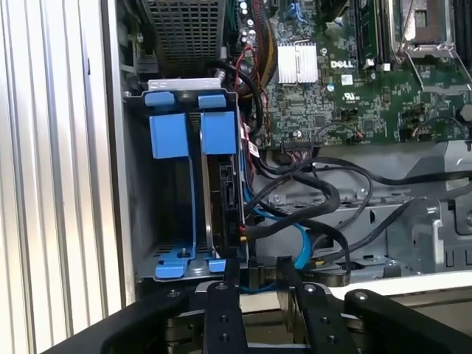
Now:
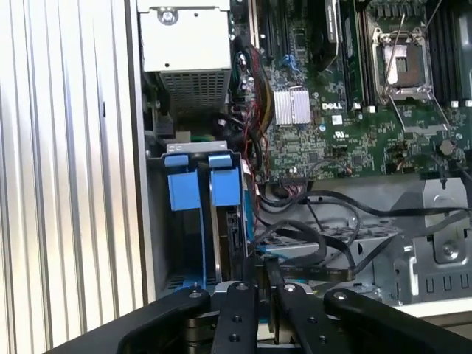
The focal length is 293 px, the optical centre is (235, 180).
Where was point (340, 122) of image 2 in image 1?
[350, 82]
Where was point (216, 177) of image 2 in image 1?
[207, 120]
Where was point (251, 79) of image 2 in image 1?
[252, 30]
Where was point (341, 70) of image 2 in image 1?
[353, 24]
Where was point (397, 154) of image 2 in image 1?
[413, 119]
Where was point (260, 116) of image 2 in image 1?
[261, 66]
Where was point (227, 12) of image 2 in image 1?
out of view
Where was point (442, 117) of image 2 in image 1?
[465, 77]
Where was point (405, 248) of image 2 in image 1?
[428, 210]
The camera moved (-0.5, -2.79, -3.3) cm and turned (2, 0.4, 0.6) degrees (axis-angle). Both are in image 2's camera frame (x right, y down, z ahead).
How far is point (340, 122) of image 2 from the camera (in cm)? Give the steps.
In image 1: (350, 82)
Lens distortion: small
Corrected for the turn = (350, 82) rotated by (-2, -0.4, -0.6) degrees = (345, 92)
Parallax in y = 92 - 122 = -30 px
Pixels from centre = 92 - 180 = -88 px
Depth = (focal length * move down - pixels from centre * move ahead) / parallax = (293 * (-2.79) - (-88) * (-3.3)) / (-30) = (-817.47 - 290.4) / (-30) = -1107.87 / (-30) = 36.9 cm
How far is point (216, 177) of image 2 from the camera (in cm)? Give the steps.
In image 1: (207, 120)
Lens distortion: small
Corrected for the turn = (207, 120) rotated by (-2, -0.4, -0.6) degrees = (205, 131)
Parallax in y = 131 - 177 = -46 px
Pixels from centre = 131 - 180 = -49 px
Depth = (focal length * move down - pixels from centre * move ahead) / parallax = (293 * (-2.79) - (-49) * (-3.3)) / (-46) = (-817.47 - 161.7) / (-46) = -979.17 / (-46) = 21.3 cm
